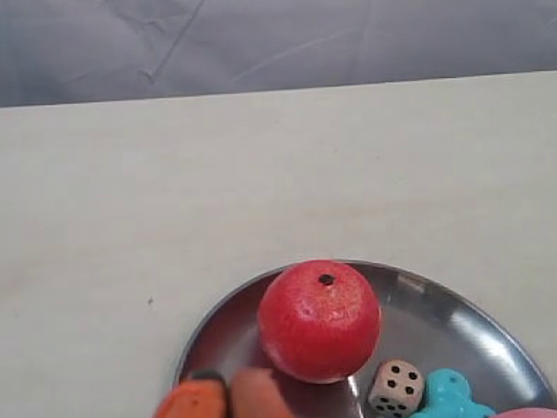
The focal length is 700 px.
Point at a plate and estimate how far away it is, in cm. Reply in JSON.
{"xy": [480, 323], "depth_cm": 51.6}
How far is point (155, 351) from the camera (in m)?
0.500
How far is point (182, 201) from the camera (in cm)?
60.3
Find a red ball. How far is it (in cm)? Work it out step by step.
Position in the image: (321, 320)
Endpoints: (257, 322), (380, 322)
Apparent span = 380 − 257 = 123 px
True span ≈ 8.1 cm
Distance = focal length × true span / apparent span = 700 × 8.1 / 123 = 46.1 cm
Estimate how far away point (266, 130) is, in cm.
67.7
